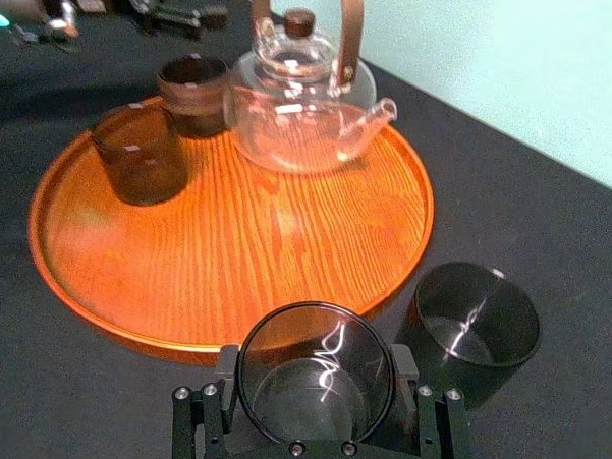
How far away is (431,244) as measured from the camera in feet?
1.048

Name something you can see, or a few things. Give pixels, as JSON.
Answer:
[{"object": "dark glass", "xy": [318, 369]}]

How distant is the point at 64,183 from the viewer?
0.353 metres

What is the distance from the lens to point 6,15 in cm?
32.0

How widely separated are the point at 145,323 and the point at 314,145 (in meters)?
0.192

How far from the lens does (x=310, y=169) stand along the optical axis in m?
0.356

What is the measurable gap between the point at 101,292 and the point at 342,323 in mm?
180

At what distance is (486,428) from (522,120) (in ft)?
1.089

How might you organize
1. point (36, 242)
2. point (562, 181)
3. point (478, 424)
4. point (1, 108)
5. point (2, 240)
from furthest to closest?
point (1, 108) → point (562, 181) → point (2, 240) → point (36, 242) → point (478, 424)

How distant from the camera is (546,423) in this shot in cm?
22.4

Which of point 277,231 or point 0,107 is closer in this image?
point 277,231

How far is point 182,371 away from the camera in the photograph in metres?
0.240

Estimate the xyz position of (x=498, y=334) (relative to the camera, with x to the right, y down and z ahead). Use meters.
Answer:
(0.117, 0.064, 0.243)

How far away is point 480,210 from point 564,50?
17.1 centimetres

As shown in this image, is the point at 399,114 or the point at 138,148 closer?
the point at 138,148

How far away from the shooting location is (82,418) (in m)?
0.219

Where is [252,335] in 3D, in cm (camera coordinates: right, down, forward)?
(-2.4, 4.7, 17.7)

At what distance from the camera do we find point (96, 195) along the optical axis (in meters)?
0.344
